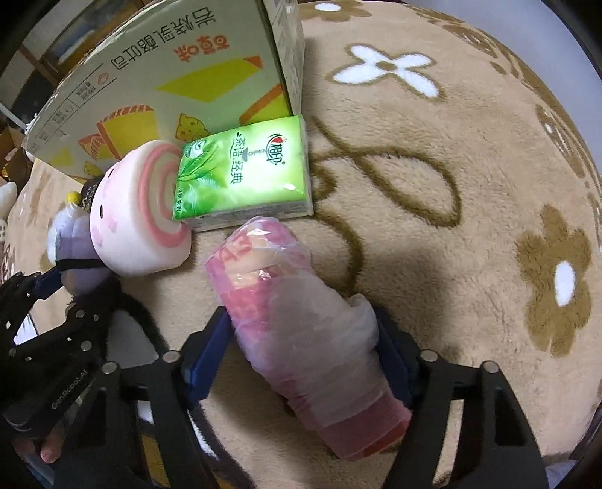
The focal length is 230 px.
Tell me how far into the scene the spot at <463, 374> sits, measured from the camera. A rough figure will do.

It's 6 centimetres away.

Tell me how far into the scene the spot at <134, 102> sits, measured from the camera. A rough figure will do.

It's 8 centimetres away.

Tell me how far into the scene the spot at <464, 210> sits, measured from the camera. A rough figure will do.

It's 11 centimetres away.

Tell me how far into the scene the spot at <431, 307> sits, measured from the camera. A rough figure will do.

It's 10 centimetres away.

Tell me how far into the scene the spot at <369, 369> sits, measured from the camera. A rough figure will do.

It's 9 centimetres away.

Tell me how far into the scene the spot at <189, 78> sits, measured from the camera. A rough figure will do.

It's 8 centimetres away.

